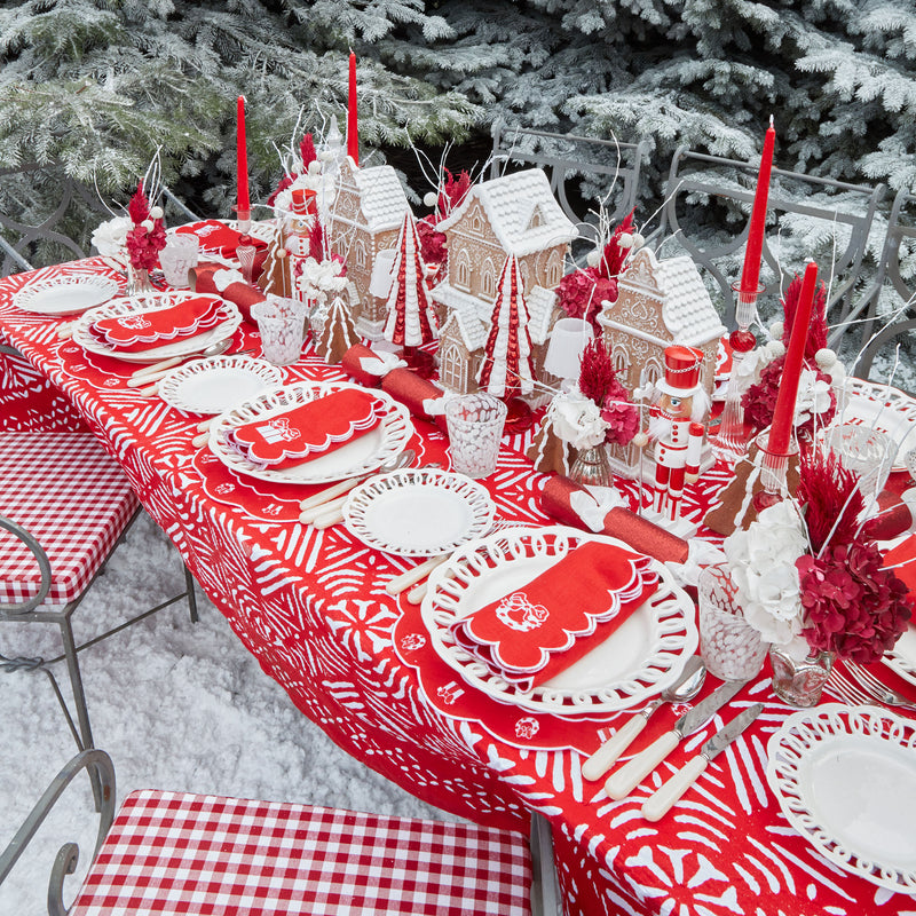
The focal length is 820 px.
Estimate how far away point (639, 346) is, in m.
1.195
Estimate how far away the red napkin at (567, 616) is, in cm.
90.7
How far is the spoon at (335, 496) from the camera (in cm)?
120.3
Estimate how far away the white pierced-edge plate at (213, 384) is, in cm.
151.2
